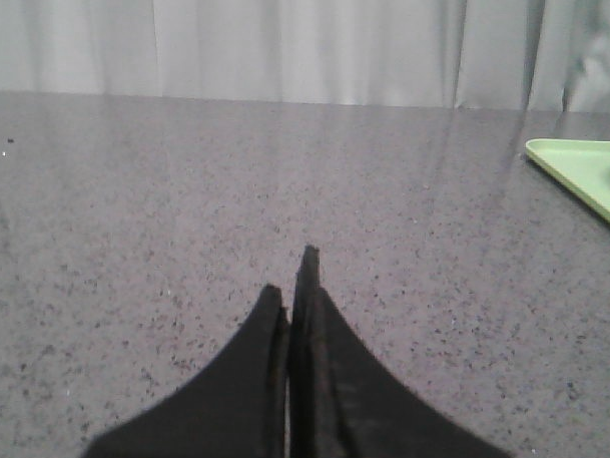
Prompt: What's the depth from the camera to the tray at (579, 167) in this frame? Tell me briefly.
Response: It's roughly 0.487 m from the lens.

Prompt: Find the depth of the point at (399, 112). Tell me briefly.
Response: Looks like 0.693 m.

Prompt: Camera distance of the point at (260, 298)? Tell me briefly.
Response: 0.119 m, roughly.

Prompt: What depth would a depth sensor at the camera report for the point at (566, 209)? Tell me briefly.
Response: Looks like 0.400 m.

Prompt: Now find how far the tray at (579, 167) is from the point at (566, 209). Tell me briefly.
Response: Approximately 0.114 m.

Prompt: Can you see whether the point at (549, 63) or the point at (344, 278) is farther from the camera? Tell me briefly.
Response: The point at (549, 63), it's more distant.

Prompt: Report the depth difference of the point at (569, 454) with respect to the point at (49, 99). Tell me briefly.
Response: -0.491 m.

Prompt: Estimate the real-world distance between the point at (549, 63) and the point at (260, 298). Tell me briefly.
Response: Somewhere around 0.734 m.

